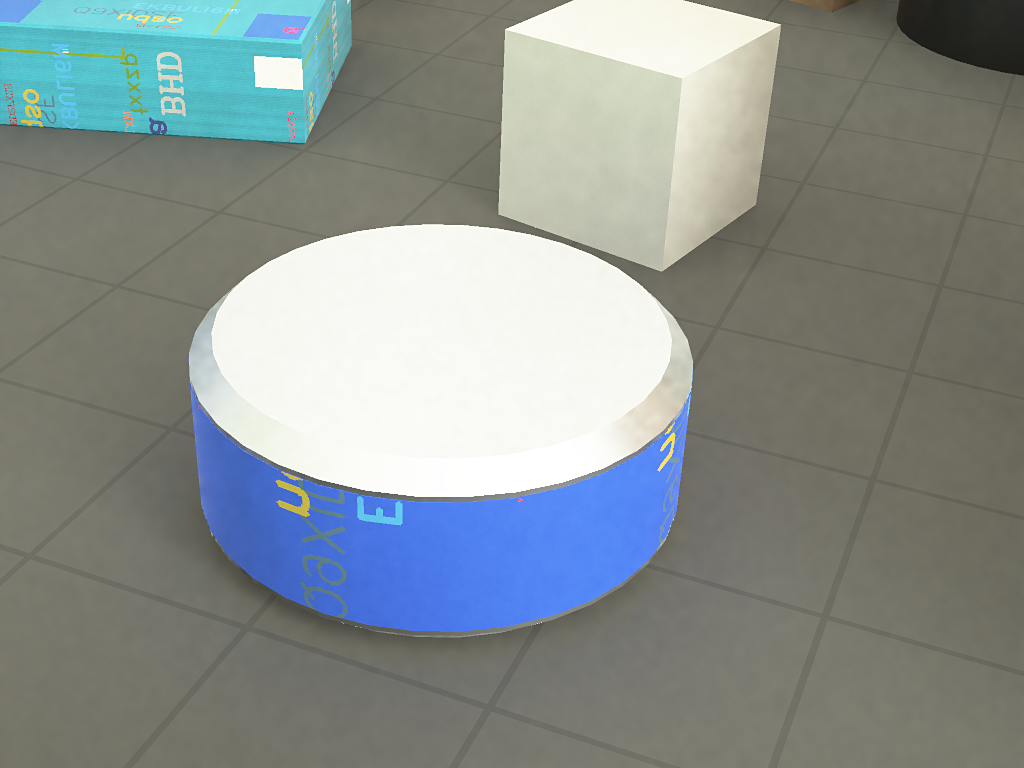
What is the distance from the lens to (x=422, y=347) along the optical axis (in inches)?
9.43

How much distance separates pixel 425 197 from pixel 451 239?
9.9 centimetres

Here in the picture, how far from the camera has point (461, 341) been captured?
242 millimetres

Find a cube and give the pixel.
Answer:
(635, 123)

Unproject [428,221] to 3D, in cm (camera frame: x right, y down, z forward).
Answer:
(-2.1, -4.0, 35.8)

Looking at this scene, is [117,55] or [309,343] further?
[117,55]

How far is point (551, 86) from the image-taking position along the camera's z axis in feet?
1.103

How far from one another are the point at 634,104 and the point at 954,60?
0.191 m

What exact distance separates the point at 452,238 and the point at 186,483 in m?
0.067

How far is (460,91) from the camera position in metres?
0.431

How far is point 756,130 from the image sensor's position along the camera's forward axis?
357 mm

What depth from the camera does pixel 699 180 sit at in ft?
1.115

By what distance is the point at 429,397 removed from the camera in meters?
0.227

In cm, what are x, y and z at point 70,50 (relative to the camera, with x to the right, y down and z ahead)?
(-11.6, -8.8, 38.3)

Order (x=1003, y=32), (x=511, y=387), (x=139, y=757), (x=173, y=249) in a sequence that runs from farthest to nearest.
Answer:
(x=1003, y=32) > (x=173, y=249) > (x=511, y=387) > (x=139, y=757)

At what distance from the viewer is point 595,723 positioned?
21.8 centimetres

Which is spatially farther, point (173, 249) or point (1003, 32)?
point (1003, 32)

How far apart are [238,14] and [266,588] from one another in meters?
0.210
